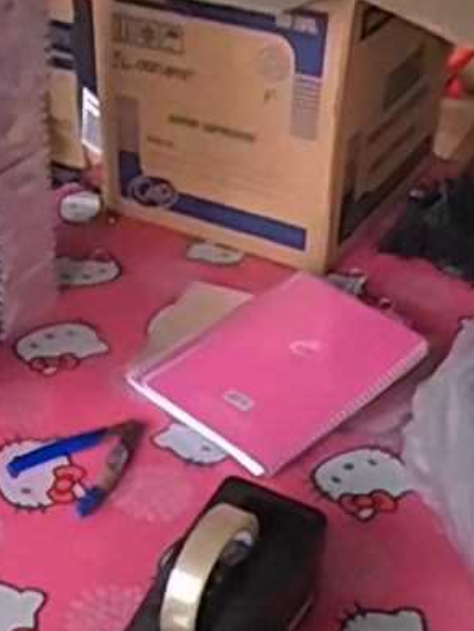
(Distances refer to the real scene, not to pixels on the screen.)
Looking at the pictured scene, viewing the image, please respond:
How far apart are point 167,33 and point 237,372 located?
15.11 inches

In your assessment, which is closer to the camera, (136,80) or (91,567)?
(91,567)

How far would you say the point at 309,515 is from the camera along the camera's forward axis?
0.69 metres

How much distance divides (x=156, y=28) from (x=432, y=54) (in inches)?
13.48

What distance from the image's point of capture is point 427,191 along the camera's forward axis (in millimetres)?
1285

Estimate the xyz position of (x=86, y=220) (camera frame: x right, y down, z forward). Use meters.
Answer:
(-0.180, -0.113, 1.224)

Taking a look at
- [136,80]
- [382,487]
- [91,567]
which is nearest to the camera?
[91,567]

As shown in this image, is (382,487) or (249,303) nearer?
(382,487)

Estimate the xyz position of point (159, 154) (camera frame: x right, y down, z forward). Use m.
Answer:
(-0.087, -0.179, 1.155)

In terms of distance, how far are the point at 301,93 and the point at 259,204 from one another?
142mm

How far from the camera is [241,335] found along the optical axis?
3.199 ft

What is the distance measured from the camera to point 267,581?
2.141 feet

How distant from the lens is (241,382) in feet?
3.01

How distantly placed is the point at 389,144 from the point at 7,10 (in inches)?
19.32

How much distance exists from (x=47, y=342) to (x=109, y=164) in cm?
29.6

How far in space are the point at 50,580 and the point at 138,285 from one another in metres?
0.42

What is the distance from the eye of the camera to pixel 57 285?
104.9 cm

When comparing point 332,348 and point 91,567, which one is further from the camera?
point 332,348

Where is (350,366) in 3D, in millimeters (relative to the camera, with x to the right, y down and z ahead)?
(102, 47, 940)

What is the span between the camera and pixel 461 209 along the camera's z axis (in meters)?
1.16

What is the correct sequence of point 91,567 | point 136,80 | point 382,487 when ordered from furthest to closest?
point 136,80 → point 382,487 → point 91,567

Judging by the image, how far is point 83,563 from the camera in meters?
0.76

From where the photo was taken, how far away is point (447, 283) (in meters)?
1.13
